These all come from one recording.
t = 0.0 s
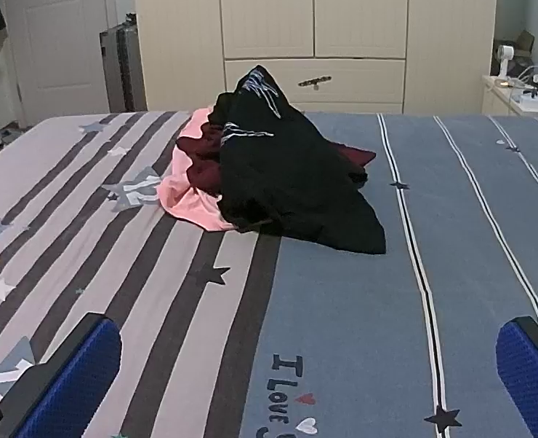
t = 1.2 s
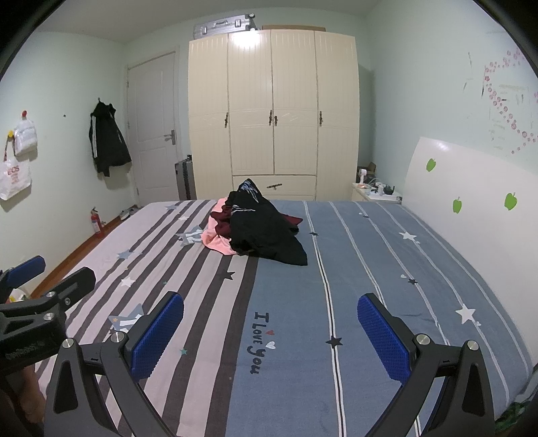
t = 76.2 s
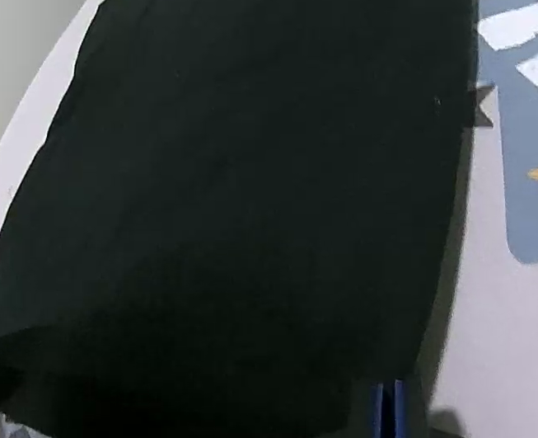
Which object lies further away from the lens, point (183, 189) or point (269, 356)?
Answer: point (183, 189)
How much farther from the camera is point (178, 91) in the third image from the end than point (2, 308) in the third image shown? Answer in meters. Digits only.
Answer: 1.706
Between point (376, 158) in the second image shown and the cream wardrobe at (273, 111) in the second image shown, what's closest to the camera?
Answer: cream wardrobe at (273, 111) in the second image shown
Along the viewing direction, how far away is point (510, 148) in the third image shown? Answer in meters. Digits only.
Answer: 0.157
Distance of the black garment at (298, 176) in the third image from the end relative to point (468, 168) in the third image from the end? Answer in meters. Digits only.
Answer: 0.468
